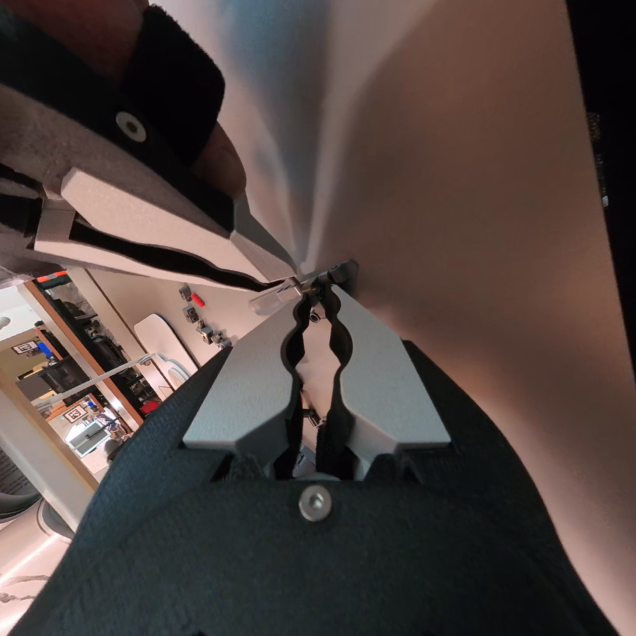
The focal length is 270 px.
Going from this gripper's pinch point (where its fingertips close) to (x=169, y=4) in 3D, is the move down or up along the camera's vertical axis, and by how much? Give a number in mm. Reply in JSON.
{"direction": "up", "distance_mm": 131}

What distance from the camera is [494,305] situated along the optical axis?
0.108m

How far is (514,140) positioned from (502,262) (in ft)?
0.127

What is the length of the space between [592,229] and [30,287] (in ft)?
6.313

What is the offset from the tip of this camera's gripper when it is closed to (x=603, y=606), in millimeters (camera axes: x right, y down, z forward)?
(163, 181, 1)

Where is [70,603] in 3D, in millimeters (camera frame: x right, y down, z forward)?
(-36, 42, 39)

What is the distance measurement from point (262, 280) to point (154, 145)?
7.1 cm

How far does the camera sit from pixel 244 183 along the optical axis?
105 mm

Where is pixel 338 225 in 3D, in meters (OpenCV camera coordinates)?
(0.010, -0.046, 0.131)

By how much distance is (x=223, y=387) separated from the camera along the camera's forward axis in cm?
7.7

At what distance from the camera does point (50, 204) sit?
8.7 centimetres

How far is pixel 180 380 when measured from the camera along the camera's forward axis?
0.402 meters

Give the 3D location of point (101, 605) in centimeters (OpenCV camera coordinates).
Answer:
(-3.1, 4.1, 3.8)

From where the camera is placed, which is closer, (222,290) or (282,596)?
(282,596)

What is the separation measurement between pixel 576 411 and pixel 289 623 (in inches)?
5.18

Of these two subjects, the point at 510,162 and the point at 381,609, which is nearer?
the point at 381,609

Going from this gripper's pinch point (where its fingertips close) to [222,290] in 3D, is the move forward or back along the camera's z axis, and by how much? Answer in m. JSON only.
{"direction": "forward", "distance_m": 0.074}

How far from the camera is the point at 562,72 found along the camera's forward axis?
70 millimetres

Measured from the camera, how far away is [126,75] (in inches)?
2.52

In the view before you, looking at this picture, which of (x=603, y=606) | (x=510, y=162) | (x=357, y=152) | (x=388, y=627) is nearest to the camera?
(x=388, y=627)

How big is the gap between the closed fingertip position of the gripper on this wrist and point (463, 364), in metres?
0.083

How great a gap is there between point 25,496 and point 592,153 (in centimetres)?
46.2

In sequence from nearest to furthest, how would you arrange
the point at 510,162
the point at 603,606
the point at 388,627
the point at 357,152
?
the point at 388,627 → the point at 510,162 → the point at 357,152 → the point at 603,606

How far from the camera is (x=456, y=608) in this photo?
38 millimetres

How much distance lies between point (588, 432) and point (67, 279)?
2264 millimetres

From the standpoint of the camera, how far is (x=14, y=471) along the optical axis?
0.266m

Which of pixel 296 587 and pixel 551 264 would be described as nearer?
pixel 296 587
